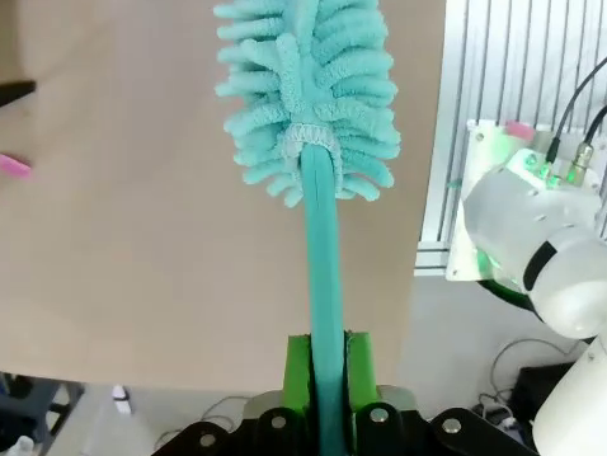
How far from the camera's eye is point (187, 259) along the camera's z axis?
487mm

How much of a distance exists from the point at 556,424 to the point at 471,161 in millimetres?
357

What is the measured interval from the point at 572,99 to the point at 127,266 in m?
0.61

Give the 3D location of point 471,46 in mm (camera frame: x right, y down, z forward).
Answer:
(210, -226, 520)

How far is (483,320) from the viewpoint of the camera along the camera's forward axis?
1647mm

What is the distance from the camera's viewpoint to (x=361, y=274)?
0.51 metres

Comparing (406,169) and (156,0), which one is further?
(406,169)

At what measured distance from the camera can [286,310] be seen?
1.719ft

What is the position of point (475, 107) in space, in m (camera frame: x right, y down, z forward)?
(0.223, -0.157, 0.558)

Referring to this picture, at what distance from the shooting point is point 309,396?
116 millimetres

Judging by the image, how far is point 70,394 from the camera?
1.74 metres

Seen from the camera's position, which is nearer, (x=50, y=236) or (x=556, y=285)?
(x=556, y=285)

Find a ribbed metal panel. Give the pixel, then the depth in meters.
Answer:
(511, 19), 0.502 meters

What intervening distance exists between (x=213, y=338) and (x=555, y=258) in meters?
0.40

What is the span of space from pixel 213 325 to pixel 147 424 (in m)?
1.70

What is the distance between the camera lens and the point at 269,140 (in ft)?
0.49

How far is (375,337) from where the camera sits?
55.0cm

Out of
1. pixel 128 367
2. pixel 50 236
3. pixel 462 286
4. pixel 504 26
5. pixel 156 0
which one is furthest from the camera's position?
pixel 462 286
